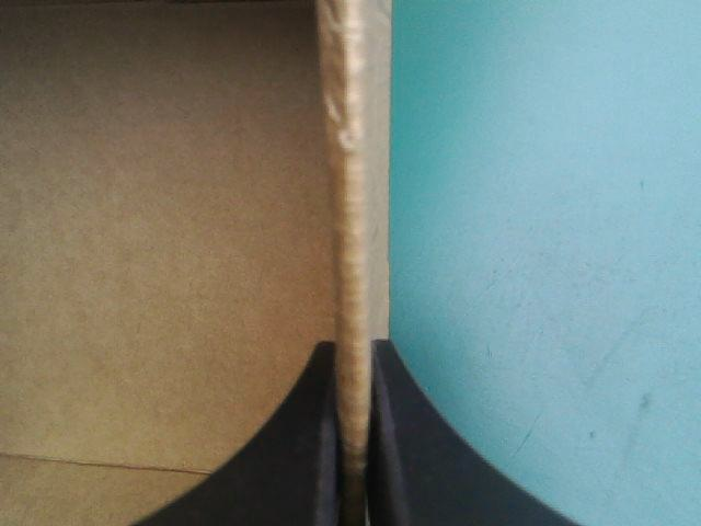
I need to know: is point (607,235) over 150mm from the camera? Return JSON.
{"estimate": true}
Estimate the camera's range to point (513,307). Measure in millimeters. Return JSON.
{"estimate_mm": 371}
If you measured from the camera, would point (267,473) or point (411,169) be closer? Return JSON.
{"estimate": "point (267,473)"}
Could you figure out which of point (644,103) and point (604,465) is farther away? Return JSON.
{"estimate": "point (644,103)"}
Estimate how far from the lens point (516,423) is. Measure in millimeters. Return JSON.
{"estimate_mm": 346}
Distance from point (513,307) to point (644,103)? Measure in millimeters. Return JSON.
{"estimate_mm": 180}
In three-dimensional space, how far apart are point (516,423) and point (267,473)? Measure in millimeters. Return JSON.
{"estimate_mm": 312}
